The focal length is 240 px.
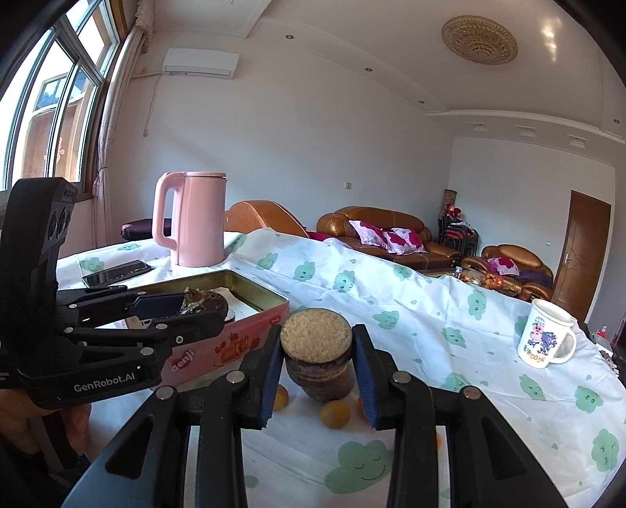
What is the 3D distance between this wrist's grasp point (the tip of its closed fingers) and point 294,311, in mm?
244

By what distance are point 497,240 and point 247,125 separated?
4226mm

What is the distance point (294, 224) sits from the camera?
1507 millimetres

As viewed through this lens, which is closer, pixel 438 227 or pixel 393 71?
pixel 393 71

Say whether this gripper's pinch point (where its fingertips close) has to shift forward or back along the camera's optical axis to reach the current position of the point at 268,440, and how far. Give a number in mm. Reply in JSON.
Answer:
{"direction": "forward", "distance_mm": 25}

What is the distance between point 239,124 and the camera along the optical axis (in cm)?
211.6

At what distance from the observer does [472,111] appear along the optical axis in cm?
260.5

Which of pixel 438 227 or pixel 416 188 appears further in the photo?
pixel 438 227

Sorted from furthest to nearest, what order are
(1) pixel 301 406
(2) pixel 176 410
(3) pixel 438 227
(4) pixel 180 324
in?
1. (3) pixel 438 227
2. (1) pixel 301 406
3. (4) pixel 180 324
4. (2) pixel 176 410

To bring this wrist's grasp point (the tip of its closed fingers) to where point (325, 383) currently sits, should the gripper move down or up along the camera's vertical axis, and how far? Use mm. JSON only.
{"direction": "down", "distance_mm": 20}

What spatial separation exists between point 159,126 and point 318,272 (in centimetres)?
240.2

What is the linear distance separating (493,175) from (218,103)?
14.677 feet

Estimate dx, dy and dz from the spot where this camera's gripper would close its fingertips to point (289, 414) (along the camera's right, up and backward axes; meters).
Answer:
(-0.025, -0.093, -0.057)

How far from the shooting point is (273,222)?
1.46m

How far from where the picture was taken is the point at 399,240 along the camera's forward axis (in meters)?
2.89

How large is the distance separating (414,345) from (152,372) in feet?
1.07

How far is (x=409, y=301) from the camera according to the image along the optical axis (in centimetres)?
44.3

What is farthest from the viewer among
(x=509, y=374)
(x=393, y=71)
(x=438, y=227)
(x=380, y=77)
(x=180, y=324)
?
(x=438, y=227)

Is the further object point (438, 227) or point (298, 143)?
point (438, 227)

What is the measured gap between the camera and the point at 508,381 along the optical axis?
228 millimetres

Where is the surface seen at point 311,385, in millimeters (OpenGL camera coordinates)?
(-2, -58, -111)

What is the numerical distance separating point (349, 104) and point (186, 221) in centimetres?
308.6

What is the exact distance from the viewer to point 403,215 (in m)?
3.41

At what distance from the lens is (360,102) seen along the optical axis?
8.818 ft

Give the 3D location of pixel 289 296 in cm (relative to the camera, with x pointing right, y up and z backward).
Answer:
(-4.7, -4.8, -41.7)

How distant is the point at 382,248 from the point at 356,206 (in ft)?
2.88

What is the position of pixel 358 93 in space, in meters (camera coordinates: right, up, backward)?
(0.578, 2.415, -2.617)
